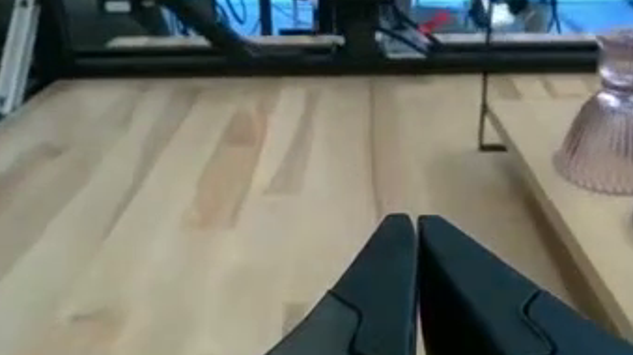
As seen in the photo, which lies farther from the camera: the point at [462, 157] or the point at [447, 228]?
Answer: the point at [462, 157]
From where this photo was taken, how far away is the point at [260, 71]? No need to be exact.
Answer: 29 inches
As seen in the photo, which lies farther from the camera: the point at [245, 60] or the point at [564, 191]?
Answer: the point at [245, 60]
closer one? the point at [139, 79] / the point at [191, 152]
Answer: the point at [191, 152]
